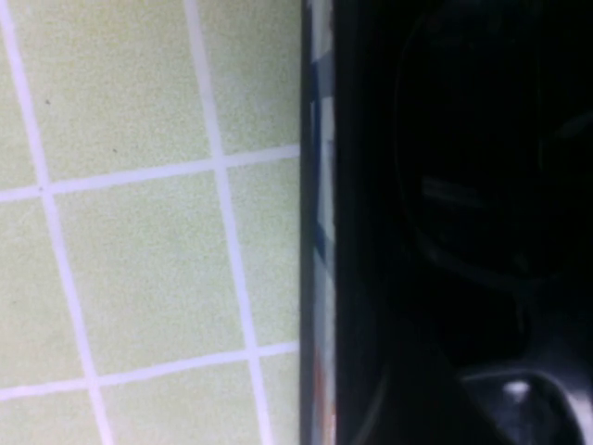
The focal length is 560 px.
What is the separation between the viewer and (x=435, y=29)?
0.372 ft

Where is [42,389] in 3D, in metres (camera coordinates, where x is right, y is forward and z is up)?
(-0.063, 0.141, -0.039)

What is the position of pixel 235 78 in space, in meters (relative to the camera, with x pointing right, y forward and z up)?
(-0.013, 0.127, 0.035)

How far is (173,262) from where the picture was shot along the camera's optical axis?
13.5 centimetres

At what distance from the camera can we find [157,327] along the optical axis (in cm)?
13.8

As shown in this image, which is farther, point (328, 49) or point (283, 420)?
point (283, 420)

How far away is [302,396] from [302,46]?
8.5 cm

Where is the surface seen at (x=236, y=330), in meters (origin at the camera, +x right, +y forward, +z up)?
(-0.014, 0.139, -0.024)

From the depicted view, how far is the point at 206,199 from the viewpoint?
0.132 metres

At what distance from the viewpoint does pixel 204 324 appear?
0.454ft

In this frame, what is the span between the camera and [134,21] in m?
0.123

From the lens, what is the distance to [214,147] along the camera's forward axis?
130 millimetres

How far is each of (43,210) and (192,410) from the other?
6.1 cm

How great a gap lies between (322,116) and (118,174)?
49 mm

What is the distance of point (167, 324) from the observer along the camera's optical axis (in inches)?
5.44

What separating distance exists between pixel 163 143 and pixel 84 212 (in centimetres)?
2.5

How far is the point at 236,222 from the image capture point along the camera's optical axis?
0.133 m

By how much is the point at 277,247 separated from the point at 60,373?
0.062m
